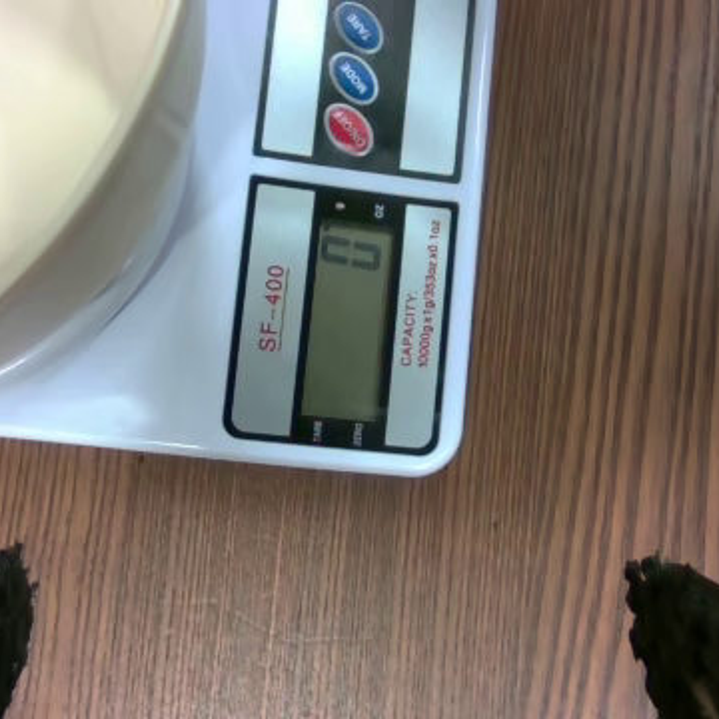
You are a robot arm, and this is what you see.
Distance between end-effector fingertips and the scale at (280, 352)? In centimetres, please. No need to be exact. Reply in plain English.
My estimate: 8 centimetres.

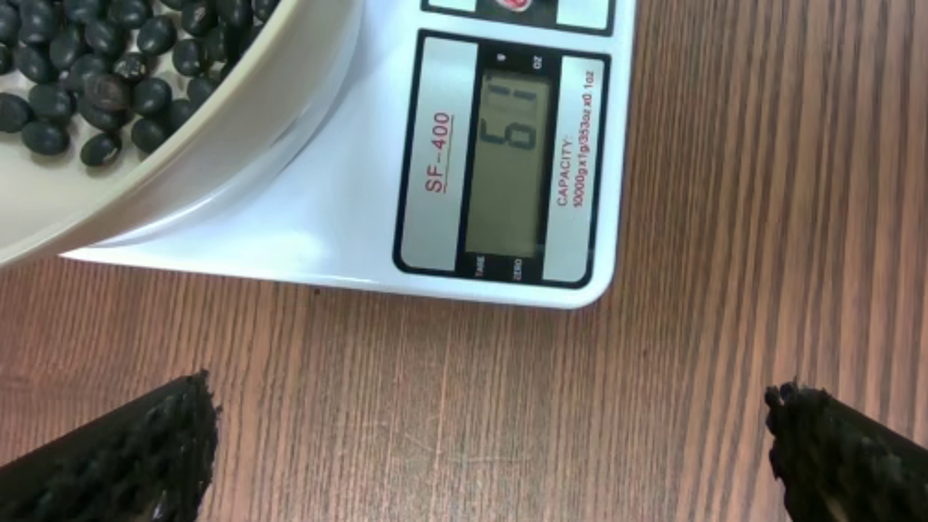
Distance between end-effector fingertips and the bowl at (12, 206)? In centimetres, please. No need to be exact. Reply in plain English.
My estimate: 12 centimetres.

